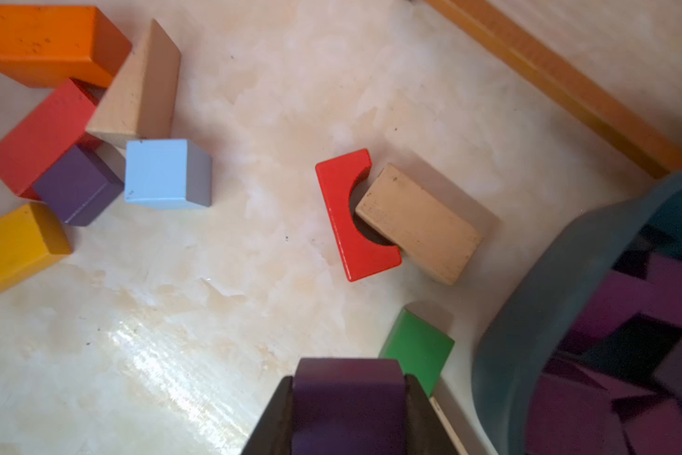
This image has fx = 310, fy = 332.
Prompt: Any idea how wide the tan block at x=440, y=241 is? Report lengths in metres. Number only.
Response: 0.029

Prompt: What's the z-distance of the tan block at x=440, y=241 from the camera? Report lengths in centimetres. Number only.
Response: 15.3

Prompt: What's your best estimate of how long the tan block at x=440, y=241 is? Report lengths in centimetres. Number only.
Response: 5.8

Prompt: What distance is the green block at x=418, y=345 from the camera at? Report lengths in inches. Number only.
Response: 6.3

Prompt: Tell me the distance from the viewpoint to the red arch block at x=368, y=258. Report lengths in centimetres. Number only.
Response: 15.2

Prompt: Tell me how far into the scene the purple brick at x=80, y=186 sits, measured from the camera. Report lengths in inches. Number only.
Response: 6.5

